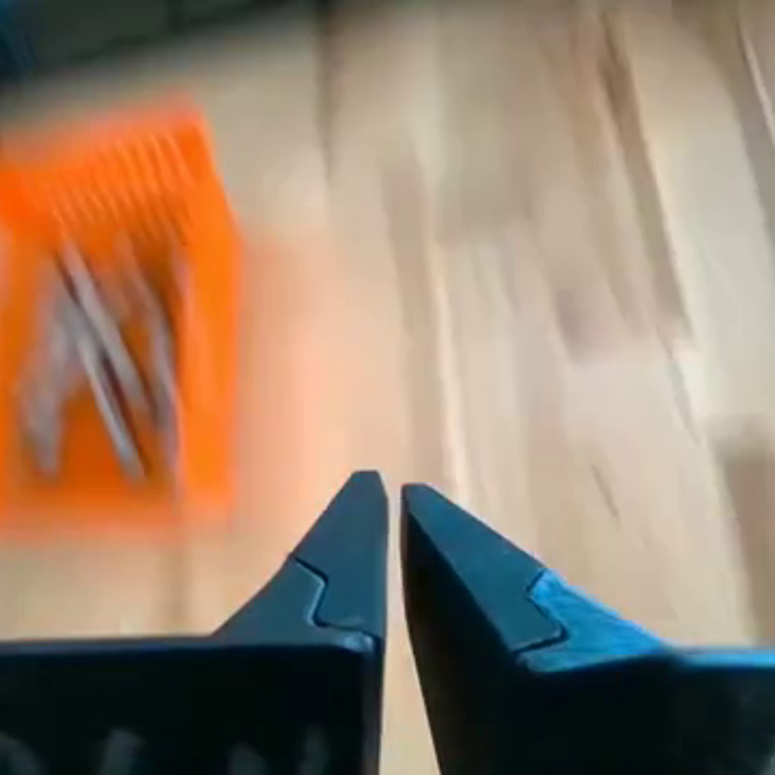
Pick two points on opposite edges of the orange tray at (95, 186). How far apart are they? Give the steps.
Real size ≈ 15.5 cm
Edges: (63, 526), (75, 130)
Size in pixels = √((75 − 63)² + (526 − 130)²) = 396 px
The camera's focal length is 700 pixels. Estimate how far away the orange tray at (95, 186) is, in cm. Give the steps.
Depth = focal length × real size ÷ size in pixels = 700 × 15.5 ÷ 396 = 27.4 cm
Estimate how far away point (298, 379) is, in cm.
28.0
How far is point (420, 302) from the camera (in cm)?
27.5
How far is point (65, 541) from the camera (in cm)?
28.7
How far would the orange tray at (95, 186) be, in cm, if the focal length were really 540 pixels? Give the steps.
Depth = focal length × real size ÷ size in pixels = 540 × 15.5 ÷ 396 = 21.1 cm
